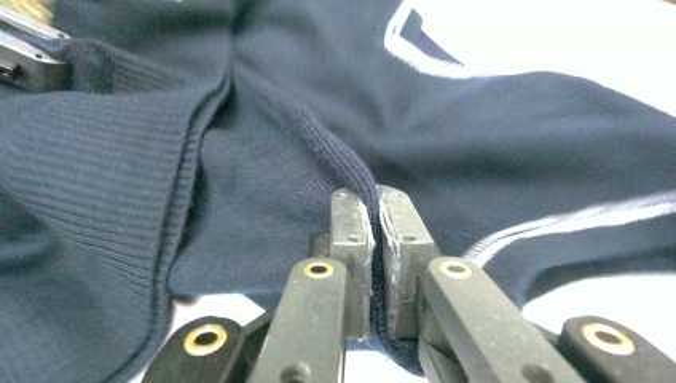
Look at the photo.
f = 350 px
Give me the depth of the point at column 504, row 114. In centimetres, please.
19.2 cm
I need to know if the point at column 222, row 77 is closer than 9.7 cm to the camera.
No
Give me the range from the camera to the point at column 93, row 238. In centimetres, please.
14.7 cm
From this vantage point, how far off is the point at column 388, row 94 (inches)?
8.1 in
